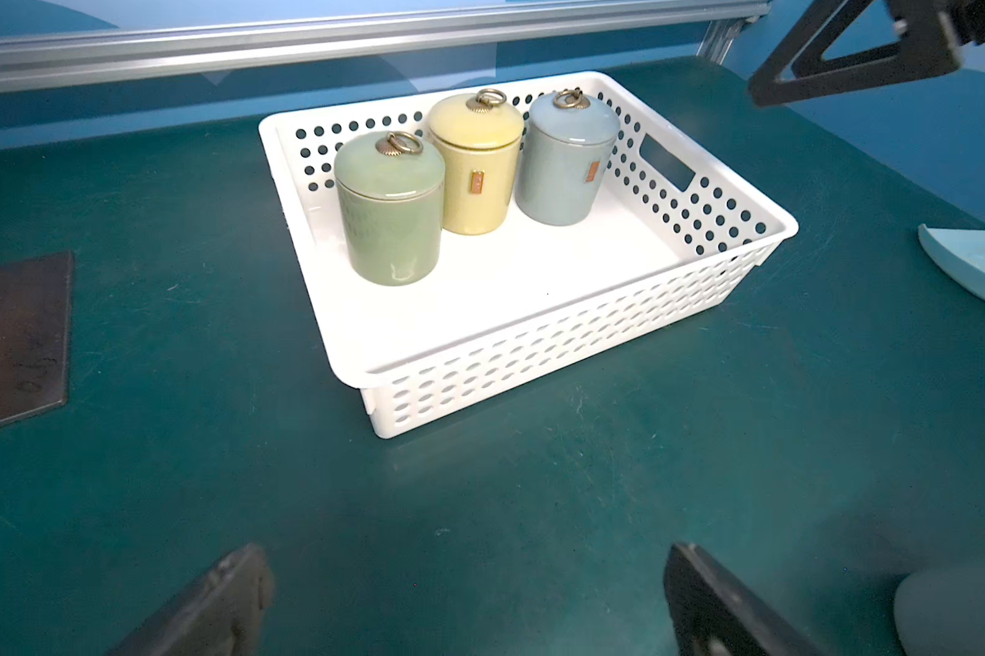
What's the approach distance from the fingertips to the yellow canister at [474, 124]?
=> around 28.5 centimetres
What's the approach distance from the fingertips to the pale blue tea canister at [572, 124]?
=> around 31.0 centimetres
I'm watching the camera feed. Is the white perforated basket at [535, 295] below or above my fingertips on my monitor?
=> above
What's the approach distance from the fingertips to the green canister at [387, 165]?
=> around 23.1 centimetres
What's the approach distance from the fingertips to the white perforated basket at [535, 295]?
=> around 24.6 centimetres
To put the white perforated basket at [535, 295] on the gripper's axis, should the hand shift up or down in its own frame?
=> down
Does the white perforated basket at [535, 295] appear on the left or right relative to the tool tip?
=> right
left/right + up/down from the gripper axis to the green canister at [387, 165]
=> 5.5 centimetres to the left and 4.8 centimetres up
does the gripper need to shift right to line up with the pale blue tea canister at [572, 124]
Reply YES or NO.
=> YES
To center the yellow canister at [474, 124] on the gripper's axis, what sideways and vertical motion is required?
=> 0.4 centimetres to the right and 6.9 centimetres up
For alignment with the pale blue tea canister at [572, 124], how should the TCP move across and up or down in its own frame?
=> 8.6 centimetres to the right and 6.8 centimetres up
